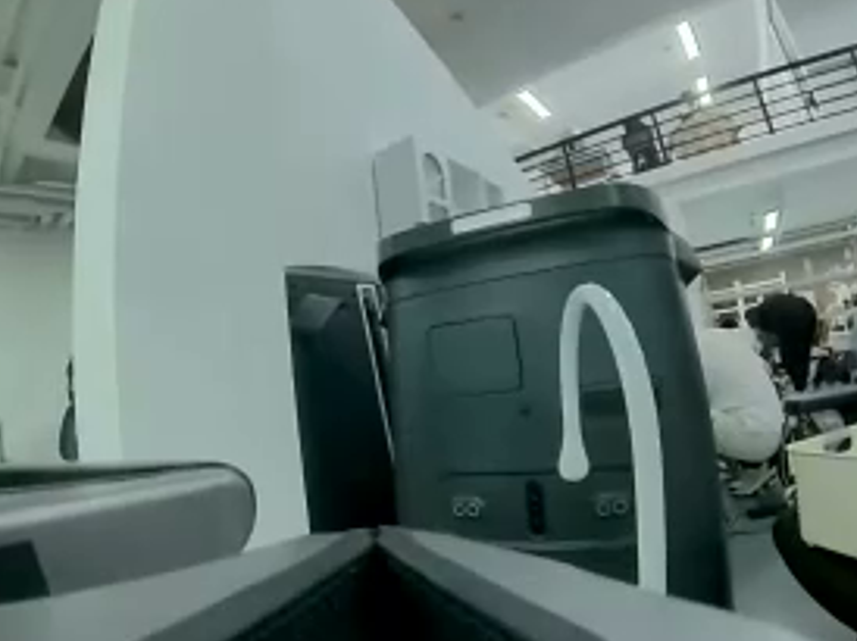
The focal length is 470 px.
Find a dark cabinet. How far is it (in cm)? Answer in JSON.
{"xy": [542, 351], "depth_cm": 69.3}
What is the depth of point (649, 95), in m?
5.041
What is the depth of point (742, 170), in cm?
424.5
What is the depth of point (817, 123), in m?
3.704
